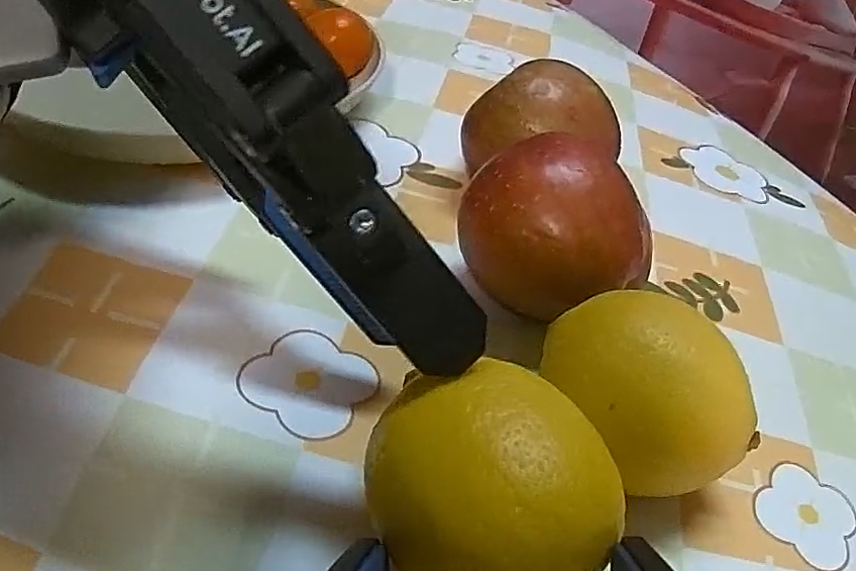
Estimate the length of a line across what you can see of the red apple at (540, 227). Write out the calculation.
True span: about 5.8 cm
Edges: (465, 260), (633, 187)
Apparent span = sqrt((633 - 465)^2 + (260 - 187)^2) = 183 px
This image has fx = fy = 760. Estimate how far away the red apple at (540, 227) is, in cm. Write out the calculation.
Depth = focal length * true span / apparent span = 760 * 5.8 / 183 = 24.1 cm
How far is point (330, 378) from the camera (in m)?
0.222
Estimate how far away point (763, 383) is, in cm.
26.9
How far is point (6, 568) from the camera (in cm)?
15.2
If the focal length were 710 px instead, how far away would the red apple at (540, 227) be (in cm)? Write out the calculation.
Depth = focal length * true span / apparent span = 710 * 5.8 / 183 = 22.5 cm
